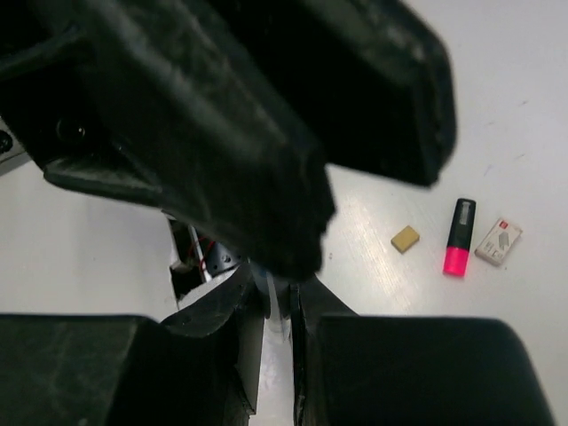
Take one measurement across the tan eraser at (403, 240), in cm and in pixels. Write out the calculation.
Actual size ≈ 3.3 cm
Endpoints: (396, 247), (415, 231)
Apparent size = √((415 − 396)² + (247 − 231)²) = 25 px
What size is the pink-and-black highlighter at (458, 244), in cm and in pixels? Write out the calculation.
Actual size ≈ 10.5 cm
Endpoints: (453, 275), (467, 198)
Apparent size = √((467 − 453)² + (275 − 198)²) = 78 px
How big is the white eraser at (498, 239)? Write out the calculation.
Actual size ≈ 5.8 cm
Endpoints: (486, 260), (510, 222)
Apparent size = √((510 − 486)² + (260 − 222)²) = 45 px
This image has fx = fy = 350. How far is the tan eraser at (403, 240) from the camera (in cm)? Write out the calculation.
Depth = focal length × actual size / apparent size = 350 × 3.3 / 25 = 46.2 cm
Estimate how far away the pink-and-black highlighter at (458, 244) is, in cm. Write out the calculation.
Depth = focal length × actual size / apparent size = 350 × 10.5 / 78 = 47.1 cm
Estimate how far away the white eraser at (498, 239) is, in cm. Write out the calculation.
Depth = focal length × actual size / apparent size = 350 × 5.8 / 45 = 45.1 cm
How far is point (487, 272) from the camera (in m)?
0.437
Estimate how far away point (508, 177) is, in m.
0.470
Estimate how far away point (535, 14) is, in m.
0.546
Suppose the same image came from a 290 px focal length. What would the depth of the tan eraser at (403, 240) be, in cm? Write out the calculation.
Depth = focal length × actual size / apparent size = 290 × 3.3 / 25 = 38.3 cm
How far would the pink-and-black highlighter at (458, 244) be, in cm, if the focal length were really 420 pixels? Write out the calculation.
Depth = focal length × actual size / apparent size = 420 × 10.5 / 78 = 56.5 cm
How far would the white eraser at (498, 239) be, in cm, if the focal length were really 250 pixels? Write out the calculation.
Depth = focal length × actual size / apparent size = 250 × 5.8 / 45 = 32.2 cm
